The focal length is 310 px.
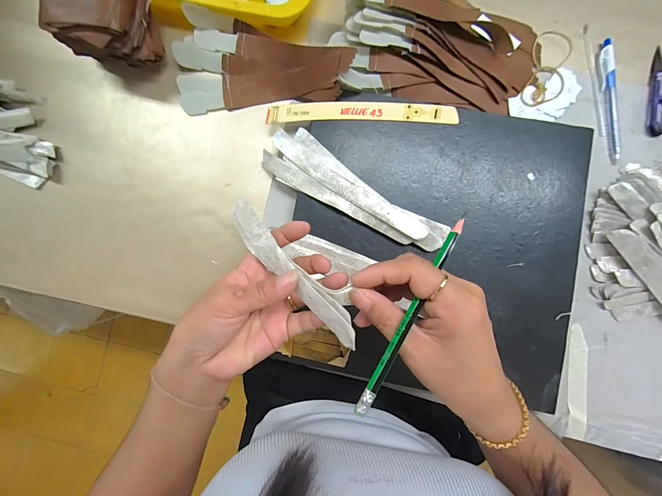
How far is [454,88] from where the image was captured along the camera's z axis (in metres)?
0.35

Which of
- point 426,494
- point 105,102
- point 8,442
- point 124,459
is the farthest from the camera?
point 8,442

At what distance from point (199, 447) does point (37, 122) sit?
1.373 feet

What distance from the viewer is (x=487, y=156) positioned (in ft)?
1.09

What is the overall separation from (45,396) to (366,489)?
4.734 feet

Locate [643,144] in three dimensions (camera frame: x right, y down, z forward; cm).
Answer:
(34.8, -11.5, 34.7)

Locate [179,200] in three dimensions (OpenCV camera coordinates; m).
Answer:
(-0.179, -0.056, 0.370)

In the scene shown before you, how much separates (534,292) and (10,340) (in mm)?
1547

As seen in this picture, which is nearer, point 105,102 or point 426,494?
point 426,494

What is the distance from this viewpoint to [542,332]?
0.33m

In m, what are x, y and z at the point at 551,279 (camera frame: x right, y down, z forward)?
(0.232, 0.033, 0.328)

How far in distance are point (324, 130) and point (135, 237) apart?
258mm

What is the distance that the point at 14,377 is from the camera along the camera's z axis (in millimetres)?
1132

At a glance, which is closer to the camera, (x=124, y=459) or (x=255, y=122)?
(x=124, y=459)

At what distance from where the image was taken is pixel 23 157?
35.7 cm

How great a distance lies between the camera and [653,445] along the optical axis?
337 millimetres

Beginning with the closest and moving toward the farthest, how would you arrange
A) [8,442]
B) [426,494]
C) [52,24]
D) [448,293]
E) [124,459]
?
[448,293] < [426,494] < [124,459] < [52,24] < [8,442]

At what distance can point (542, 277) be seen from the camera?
12.89 inches

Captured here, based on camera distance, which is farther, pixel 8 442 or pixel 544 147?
pixel 8 442

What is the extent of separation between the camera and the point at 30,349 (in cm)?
109.5

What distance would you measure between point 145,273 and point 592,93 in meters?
0.56

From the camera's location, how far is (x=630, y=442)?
33.9 cm

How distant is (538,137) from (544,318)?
0.19 m
